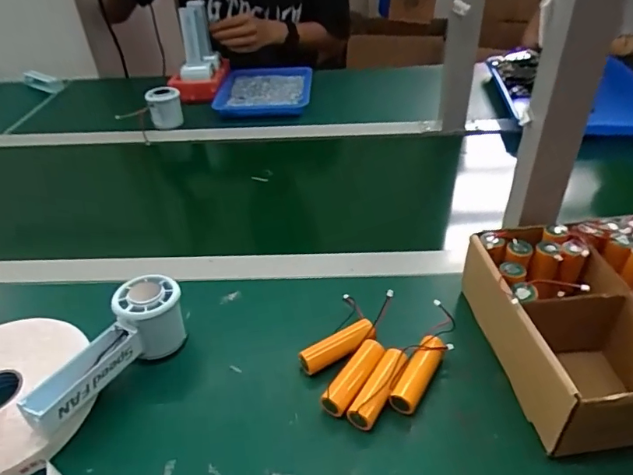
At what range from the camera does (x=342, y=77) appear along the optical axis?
98.1 cm

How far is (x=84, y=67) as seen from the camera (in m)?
1.154

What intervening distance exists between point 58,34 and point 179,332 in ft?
3.301

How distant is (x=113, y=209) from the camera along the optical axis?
3.657 ft

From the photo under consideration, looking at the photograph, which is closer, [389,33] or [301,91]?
[301,91]

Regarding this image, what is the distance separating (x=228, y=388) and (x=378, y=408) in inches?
5.21

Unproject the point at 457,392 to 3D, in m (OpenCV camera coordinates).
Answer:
(0.119, 0.130, 0.403)

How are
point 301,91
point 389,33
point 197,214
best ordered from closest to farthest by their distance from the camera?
point 301,91 < point 197,214 < point 389,33

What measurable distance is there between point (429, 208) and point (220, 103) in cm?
63.7

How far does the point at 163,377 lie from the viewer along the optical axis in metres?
0.428

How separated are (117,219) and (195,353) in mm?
800

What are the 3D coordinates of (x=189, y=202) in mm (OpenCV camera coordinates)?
(-311, -85, 1167)

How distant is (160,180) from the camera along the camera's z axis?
108.7 cm

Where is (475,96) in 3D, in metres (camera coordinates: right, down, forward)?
(0.306, -0.273, 0.921)

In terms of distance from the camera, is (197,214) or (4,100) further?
(197,214)

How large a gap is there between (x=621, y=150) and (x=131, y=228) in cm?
104.3

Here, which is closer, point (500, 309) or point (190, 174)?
point (500, 309)

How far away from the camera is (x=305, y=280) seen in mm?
520

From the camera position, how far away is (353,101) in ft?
2.888

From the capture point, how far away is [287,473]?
35.7 cm

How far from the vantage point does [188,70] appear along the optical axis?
918 millimetres

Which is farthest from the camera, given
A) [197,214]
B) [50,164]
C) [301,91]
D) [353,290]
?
[197,214]

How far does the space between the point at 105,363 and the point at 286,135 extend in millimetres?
516
